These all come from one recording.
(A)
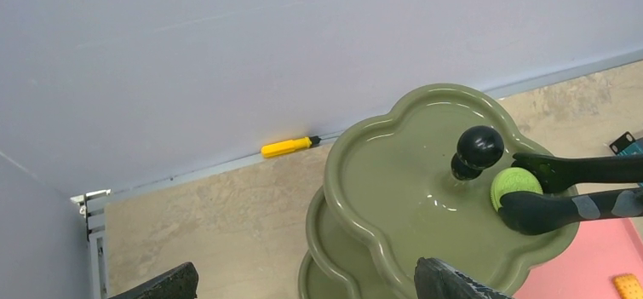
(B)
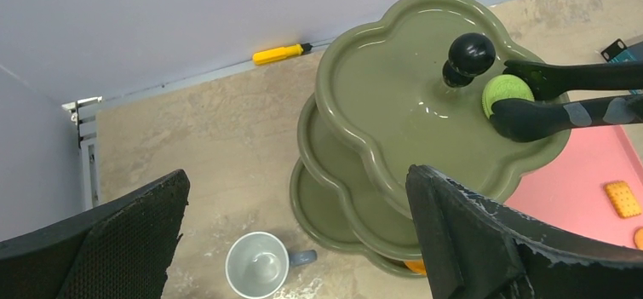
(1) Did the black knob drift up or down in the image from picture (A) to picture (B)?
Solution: Up
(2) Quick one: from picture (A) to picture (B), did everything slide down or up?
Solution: Up
